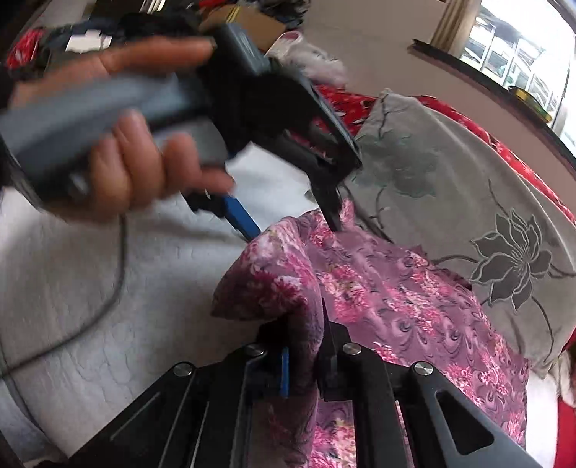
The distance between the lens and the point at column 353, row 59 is 56.5 cm.
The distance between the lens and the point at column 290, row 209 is 30.0 cm.
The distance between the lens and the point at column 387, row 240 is 28.4 cm.
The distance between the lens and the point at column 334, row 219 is 15.1 cm.
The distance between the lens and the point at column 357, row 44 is 53.9 cm.
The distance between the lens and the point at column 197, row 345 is 12.6 cm.
